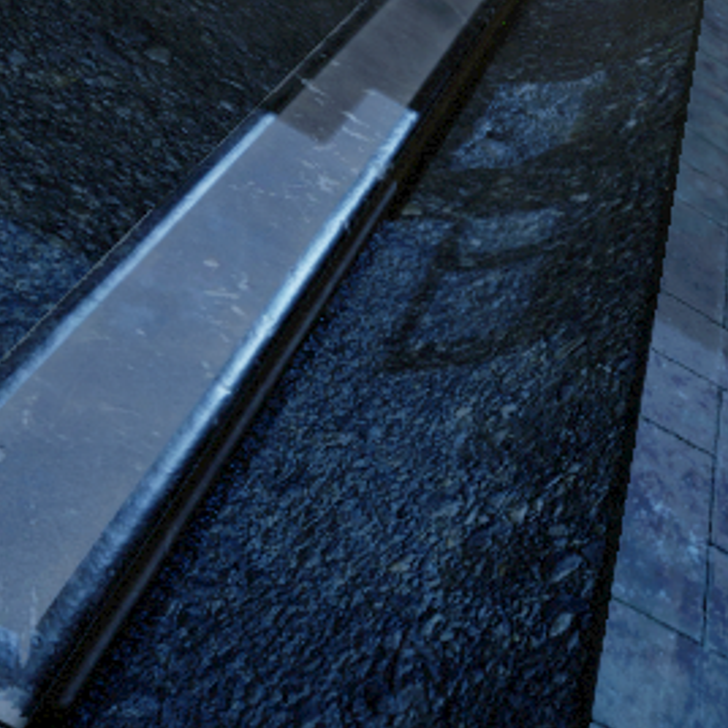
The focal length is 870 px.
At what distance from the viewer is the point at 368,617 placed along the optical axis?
10.7 ft

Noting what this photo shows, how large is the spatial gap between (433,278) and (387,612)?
2056mm

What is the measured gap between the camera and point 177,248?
11.4 ft

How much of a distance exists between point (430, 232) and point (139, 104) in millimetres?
1748

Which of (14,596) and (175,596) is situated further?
(175,596)

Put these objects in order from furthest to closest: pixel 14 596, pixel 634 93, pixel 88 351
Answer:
pixel 634 93, pixel 88 351, pixel 14 596

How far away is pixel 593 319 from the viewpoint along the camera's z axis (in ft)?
13.4

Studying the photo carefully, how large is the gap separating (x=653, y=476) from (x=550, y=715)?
0.96 m

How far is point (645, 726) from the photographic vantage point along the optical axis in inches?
98.1

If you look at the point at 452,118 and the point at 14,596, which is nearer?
the point at 14,596

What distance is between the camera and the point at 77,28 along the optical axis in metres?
5.20

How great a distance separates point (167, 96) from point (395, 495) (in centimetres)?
283

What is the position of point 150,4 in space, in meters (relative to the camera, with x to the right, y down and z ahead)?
(-1.28, -2.26, 5.60)

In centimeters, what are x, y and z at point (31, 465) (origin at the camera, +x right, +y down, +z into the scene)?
(-95, 29, 276)

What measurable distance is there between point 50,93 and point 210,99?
0.87 m

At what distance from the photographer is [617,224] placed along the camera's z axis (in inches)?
183

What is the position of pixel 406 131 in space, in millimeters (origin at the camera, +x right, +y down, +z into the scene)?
(245, -1216, 4491)

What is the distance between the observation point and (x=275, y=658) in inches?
125

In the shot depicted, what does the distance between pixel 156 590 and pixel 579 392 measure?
1854 millimetres

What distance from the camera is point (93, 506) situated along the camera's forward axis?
108 inches

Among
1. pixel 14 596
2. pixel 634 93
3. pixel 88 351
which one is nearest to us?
pixel 14 596

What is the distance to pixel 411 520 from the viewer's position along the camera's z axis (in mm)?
3546

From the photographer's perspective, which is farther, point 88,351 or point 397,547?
point 397,547
